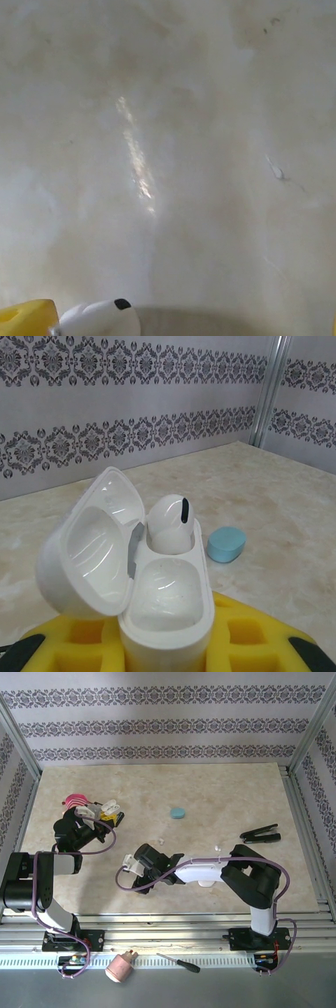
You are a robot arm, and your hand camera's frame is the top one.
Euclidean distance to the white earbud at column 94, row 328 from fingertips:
3.0 cm.
